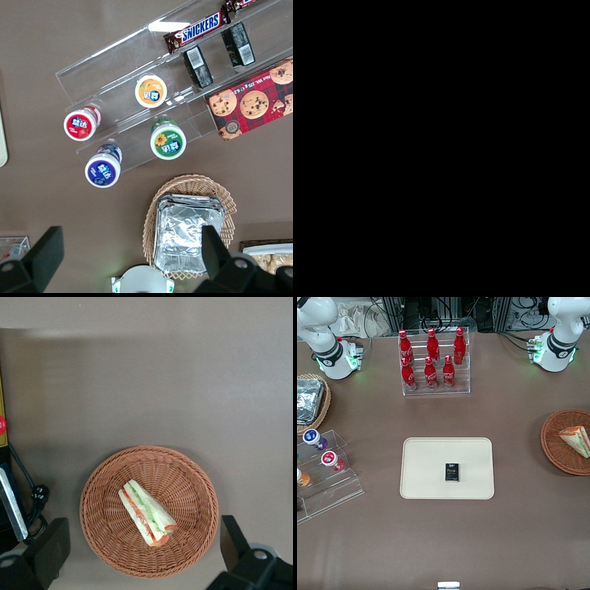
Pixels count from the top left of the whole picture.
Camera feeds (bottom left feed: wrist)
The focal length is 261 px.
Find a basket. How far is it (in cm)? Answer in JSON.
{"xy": [190, 477], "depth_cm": 57.7}
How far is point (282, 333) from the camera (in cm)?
56.3
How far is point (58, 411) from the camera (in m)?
0.57
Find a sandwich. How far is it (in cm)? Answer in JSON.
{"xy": [147, 513], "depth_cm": 50.8}
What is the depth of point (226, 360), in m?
0.57
